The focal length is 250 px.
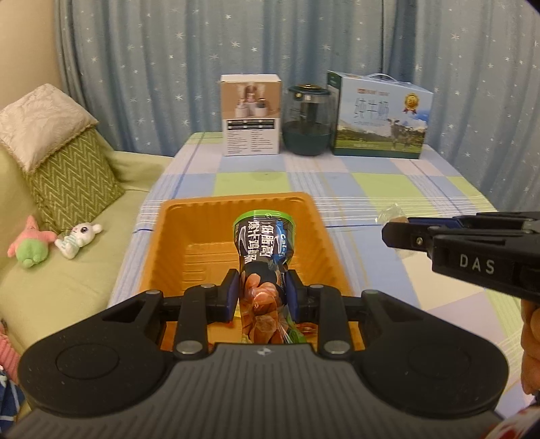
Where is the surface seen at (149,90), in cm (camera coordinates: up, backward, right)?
(56.3, -96.9, -52.3)

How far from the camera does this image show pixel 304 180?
515 mm

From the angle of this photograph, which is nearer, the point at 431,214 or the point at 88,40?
the point at 431,214

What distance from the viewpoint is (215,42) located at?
0.76 metres

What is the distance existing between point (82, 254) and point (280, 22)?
1073 mm

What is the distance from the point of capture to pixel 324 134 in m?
0.58

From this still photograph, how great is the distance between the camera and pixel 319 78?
794 mm

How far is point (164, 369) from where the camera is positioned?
5.0cm

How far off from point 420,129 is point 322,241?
52.8cm

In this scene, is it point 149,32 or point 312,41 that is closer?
point 312,41

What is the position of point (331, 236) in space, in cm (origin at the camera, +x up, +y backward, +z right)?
(-3.6, -38.6, 10.7)

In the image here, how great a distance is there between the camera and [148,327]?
0.07m

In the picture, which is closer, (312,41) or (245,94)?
(245,94)

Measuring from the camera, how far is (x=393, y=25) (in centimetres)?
53.4

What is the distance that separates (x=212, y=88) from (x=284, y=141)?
47.2cm

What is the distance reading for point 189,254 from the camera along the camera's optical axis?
35.3cm

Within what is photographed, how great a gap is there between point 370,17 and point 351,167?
48.0 centimetres

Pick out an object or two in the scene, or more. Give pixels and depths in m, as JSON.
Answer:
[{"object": "checked tablecloth", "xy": [388, 189], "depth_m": 0.494}, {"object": "white box", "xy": [251, 114], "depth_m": 0.545}, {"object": "green sofa", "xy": [67, 287], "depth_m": 0.632}, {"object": "green zigzag cushion", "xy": [71, 182], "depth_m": 0.803}, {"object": "orange tray", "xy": [337, 266], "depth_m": 0.259}, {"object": "dark snack bag", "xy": [265, 260], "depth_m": 0.157}]
